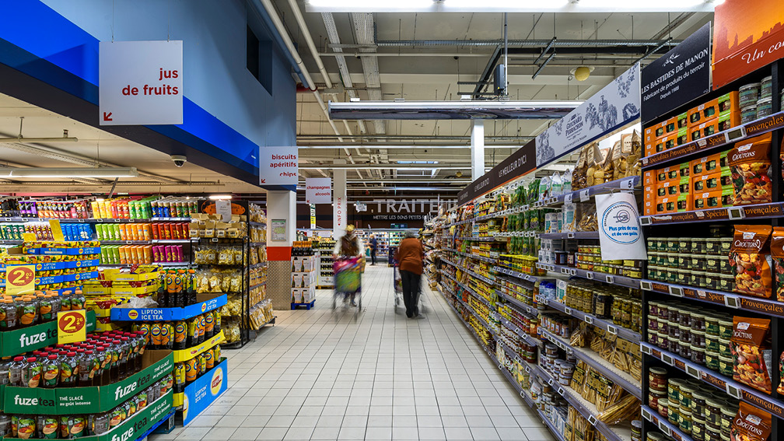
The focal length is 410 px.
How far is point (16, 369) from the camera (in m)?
2.668
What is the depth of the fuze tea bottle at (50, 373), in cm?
268.9
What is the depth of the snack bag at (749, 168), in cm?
154.0
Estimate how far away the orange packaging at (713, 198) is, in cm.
176.5
